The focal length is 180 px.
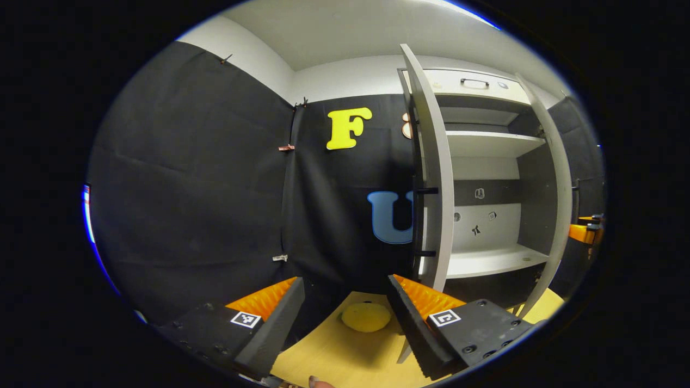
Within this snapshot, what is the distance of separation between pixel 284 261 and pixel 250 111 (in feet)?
3.123

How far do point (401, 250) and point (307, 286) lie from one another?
0.663 metres

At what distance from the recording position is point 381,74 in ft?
3.632

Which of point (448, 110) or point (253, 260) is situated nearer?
point (448, 110)

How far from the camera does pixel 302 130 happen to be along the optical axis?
105.1 centimetres

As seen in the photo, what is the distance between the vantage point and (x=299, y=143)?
1.042m

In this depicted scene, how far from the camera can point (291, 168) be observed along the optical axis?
1.007 metres

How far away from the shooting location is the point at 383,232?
3.144 ft

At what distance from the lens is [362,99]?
1037 millimetres

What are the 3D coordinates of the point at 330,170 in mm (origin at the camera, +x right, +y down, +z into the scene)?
(-84, -156, 1010)

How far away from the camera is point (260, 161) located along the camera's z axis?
783 mm

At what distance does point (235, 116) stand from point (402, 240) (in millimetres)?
1132

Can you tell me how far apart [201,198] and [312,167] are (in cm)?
66.2

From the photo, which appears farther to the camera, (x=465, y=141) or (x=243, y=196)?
(x=243, y=196)

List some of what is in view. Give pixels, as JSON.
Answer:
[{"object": "wooden desk", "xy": [345, 357]}, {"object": "drawer", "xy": [475, 85]}]

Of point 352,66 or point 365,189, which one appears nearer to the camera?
point 365,189

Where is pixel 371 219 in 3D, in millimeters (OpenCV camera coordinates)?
(151, 162, 973)

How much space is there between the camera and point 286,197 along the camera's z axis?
0.969 metres
